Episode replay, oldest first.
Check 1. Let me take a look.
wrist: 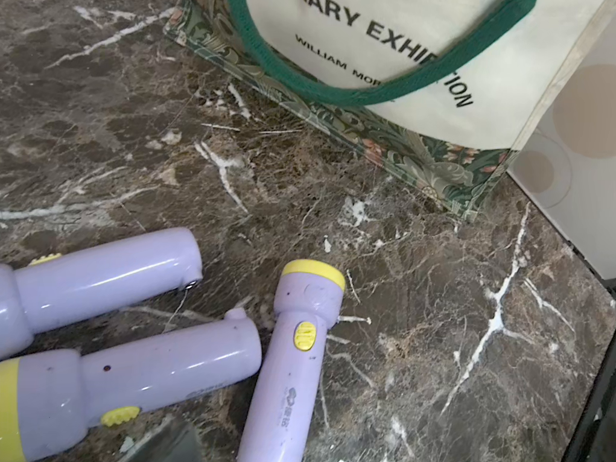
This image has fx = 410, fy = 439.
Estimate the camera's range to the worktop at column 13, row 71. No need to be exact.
34 cm
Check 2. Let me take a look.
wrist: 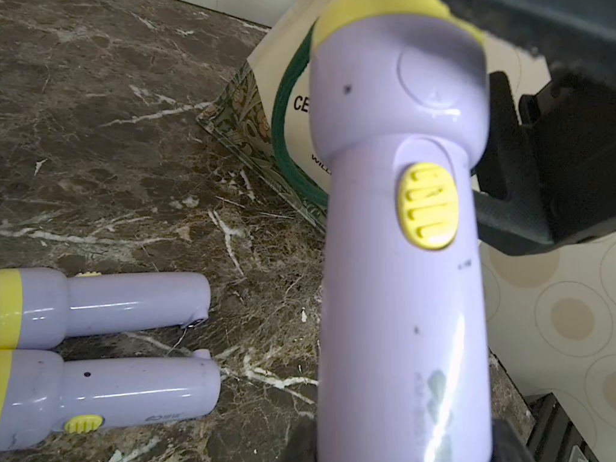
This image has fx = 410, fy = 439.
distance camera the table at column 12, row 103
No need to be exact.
38 cm
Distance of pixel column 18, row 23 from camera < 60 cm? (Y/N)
Y
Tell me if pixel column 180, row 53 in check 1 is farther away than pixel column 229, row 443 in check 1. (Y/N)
Y
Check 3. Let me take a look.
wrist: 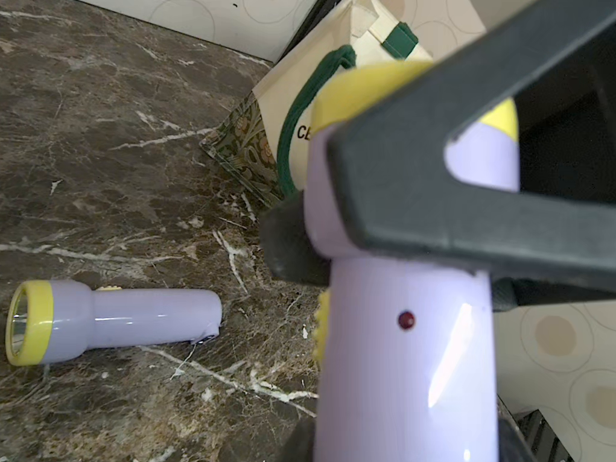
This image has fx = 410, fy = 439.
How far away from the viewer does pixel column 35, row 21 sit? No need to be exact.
48 cm
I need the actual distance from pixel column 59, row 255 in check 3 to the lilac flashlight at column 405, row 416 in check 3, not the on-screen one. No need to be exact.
33 cm
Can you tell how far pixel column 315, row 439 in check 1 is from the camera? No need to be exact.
28 cm
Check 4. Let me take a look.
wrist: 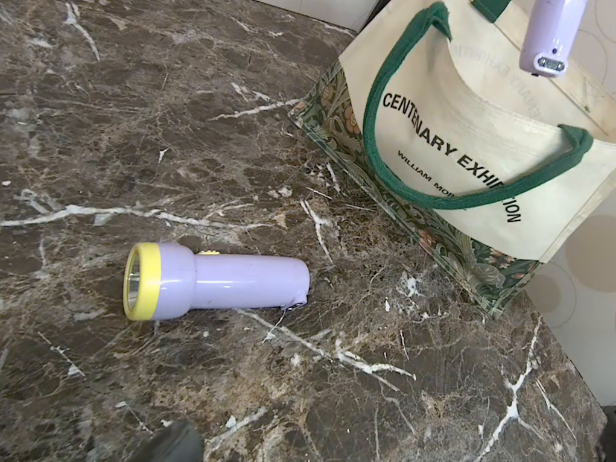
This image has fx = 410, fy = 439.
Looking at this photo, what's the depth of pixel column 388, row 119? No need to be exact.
36 cm
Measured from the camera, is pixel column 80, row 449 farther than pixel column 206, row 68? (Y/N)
N
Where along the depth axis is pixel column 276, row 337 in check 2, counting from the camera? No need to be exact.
38 cm
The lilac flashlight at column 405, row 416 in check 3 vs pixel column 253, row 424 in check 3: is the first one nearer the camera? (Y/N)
Y
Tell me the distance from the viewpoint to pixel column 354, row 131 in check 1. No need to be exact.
40 cm
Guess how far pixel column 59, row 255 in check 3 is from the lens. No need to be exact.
34 cm
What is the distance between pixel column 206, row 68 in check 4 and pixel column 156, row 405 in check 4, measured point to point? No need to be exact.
33 cm
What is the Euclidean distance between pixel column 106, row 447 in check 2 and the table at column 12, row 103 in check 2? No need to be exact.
27 cm
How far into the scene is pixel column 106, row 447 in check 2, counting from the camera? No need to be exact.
28 cm
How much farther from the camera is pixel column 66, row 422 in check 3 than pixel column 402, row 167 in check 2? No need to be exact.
20 cm
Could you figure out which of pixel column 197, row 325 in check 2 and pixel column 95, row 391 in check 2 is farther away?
Pixel column 197, row 325 in check 2
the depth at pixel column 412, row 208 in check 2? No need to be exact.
8 cm
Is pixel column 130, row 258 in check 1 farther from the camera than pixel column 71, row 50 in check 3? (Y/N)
N
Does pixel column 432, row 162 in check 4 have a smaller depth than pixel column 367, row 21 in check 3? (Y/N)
Y
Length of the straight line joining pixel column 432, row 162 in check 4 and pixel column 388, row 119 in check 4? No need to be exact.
5 cm
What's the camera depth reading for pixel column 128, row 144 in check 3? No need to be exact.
44 cm
